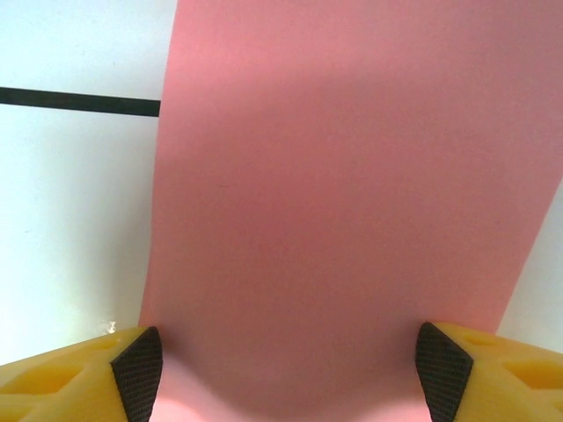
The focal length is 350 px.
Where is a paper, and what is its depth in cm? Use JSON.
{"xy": [343, 194], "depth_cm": 8.6}
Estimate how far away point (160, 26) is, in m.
0.081
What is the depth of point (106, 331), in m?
0.095
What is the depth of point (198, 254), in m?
0.090
